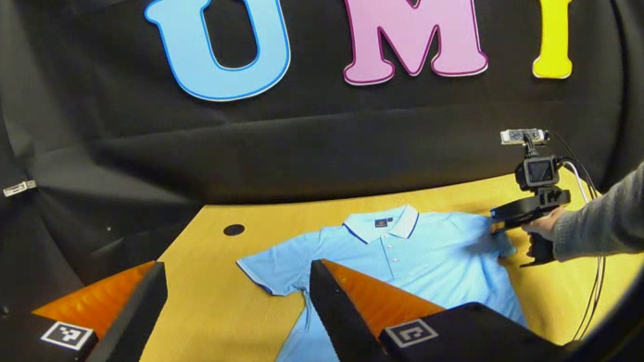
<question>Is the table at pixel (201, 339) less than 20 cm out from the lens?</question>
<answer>No</answer>
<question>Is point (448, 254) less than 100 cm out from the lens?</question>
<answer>Yes</answer>
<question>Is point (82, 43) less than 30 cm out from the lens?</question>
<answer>No</answer>
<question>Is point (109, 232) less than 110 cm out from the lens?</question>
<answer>Yes</answer>
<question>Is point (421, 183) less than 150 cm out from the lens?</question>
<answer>Yes</answer>
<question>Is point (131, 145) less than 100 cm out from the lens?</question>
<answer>Yes</answer>
